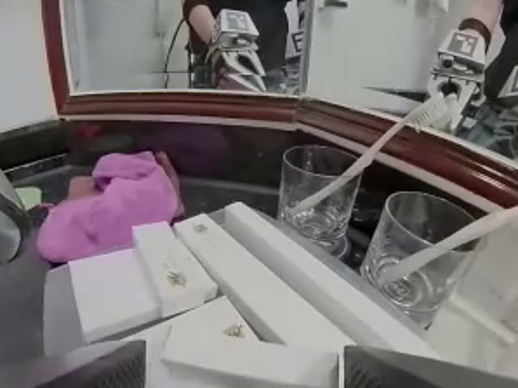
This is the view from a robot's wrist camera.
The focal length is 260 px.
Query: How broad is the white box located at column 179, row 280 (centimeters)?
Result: around 3.0 cm
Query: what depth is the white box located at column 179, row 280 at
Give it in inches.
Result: around 5.7 in
